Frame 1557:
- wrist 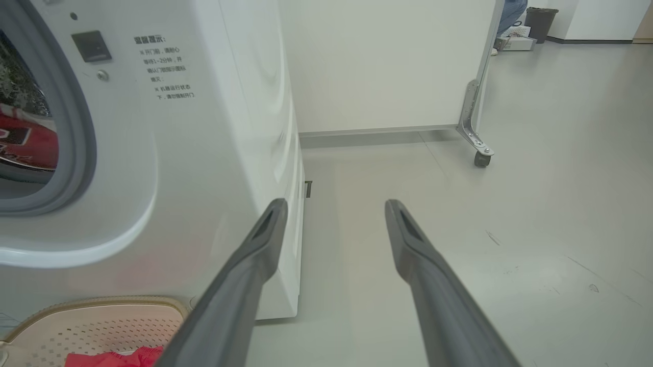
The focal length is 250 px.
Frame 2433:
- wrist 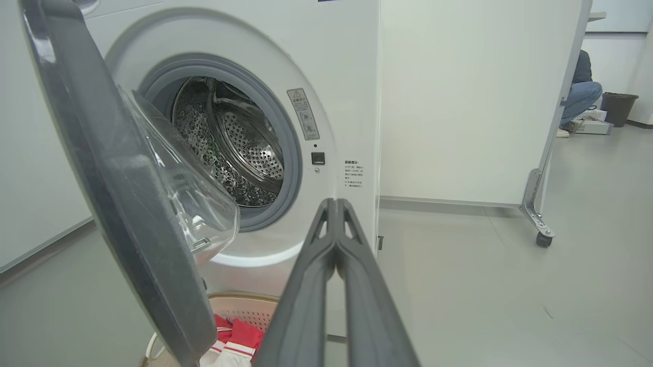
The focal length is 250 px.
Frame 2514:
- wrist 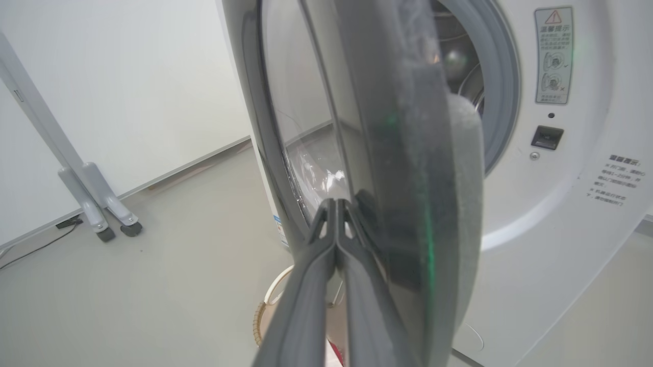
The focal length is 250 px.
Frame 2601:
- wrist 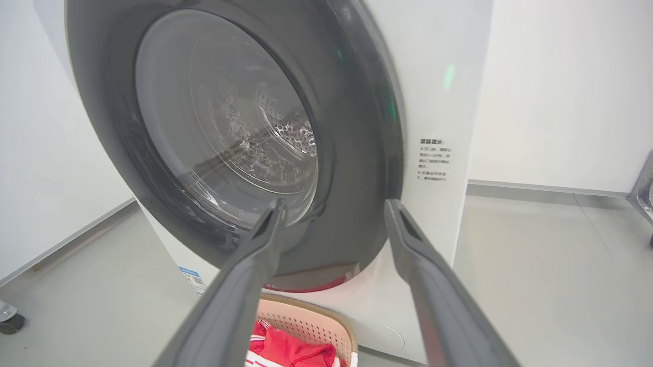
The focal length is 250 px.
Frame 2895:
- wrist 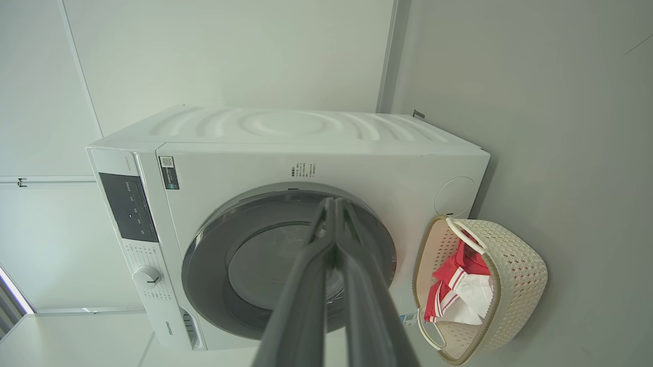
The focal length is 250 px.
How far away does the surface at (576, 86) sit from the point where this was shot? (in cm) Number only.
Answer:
35.0
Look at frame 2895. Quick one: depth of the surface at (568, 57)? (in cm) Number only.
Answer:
36.0
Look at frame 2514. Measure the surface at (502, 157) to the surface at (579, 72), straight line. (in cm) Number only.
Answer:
8.9
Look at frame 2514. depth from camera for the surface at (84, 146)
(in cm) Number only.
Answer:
80.6
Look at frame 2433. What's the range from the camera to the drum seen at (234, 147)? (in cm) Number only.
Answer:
64.6
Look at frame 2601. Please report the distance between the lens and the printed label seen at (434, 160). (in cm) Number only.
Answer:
22.2
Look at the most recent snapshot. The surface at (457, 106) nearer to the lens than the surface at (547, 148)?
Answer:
No
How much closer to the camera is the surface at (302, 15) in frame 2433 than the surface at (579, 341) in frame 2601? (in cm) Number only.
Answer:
13.1
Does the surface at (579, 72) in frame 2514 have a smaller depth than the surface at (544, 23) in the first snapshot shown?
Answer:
Yes
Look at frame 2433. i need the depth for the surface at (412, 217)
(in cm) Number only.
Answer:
93.4
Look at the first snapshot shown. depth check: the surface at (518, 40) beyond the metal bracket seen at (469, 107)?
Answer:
Yes
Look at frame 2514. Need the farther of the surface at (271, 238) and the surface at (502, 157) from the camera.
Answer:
surface at (271, 238)
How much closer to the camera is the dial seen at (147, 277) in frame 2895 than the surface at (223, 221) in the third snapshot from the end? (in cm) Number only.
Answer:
32.5
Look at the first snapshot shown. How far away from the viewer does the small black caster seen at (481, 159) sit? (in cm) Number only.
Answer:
69.7
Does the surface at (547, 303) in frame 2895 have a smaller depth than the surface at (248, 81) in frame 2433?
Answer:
No
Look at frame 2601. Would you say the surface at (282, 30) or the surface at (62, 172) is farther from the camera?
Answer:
surface at (62, 172)
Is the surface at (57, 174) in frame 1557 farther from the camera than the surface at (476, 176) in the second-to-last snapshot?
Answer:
No
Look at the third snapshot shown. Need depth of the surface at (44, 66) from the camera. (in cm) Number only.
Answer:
69.2
